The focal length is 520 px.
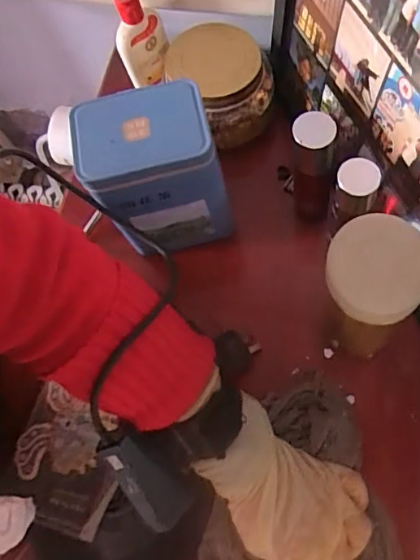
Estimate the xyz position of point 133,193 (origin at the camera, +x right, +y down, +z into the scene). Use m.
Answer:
(-0.060, -0.070, 0.421)

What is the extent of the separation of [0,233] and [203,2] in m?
0.373

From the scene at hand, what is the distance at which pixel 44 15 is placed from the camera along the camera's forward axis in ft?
2.311

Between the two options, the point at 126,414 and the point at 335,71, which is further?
the point at 335,71

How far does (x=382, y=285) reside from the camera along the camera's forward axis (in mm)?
320

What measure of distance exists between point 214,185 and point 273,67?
209 millimetres

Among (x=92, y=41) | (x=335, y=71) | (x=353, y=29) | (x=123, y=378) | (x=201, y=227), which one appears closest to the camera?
(x=123, y=378)

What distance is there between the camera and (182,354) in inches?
14.27

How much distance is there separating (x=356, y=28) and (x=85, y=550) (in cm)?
46.7

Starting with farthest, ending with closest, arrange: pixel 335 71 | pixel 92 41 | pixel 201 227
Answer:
1. pixel 92 41
2. pixel 201 227
3. pixel 335 71

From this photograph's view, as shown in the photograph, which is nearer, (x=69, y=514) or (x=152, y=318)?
(x=152, y=318)

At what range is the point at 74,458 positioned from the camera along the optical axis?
477 millimetres

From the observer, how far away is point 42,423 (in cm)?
50.2

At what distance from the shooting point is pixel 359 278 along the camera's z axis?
0.326 metres

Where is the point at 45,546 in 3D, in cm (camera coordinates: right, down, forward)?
(-12.9, 21.1, 47.1)

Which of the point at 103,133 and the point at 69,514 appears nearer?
the point at 103,133

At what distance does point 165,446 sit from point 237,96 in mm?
326

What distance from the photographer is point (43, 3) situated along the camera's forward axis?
681mm

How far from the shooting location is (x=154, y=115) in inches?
15.82

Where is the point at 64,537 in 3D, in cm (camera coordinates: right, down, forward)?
(-11.3, 20.1, 46.4)

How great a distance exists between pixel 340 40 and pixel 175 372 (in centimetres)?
29.1

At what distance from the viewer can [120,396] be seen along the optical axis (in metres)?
0.347

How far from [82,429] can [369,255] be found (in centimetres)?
29.9
